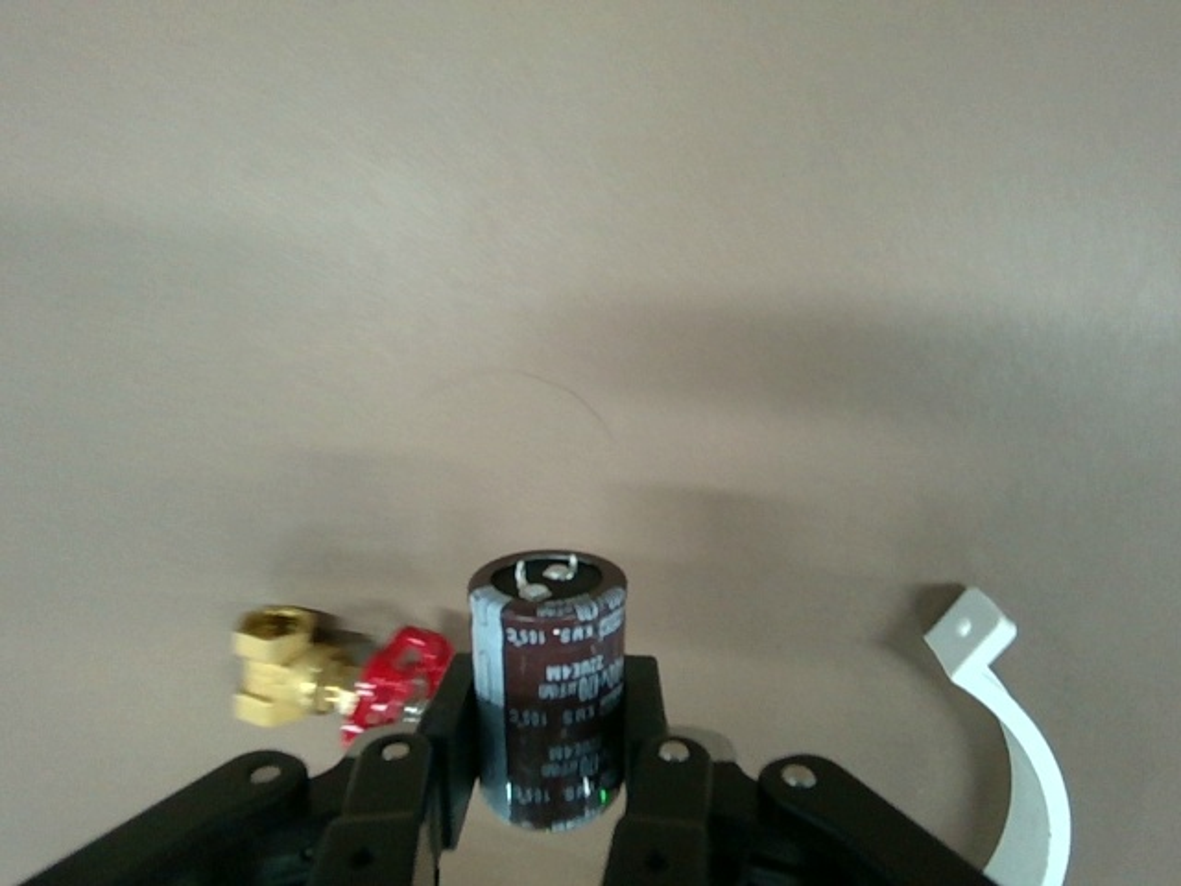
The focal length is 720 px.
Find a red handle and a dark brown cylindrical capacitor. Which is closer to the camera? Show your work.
Red handle: pixel (399, 678), depth ≈ 21.9 cm
Dark brown cylindrical capacitor: pixel (548, 693), depth ≈ 12.9 cm
Depths: 12.9 < 21.9
Closer to the camera: dark brown cylindrical capacitor
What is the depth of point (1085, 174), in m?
0.213
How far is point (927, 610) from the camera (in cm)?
24.5
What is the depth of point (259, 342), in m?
0.237
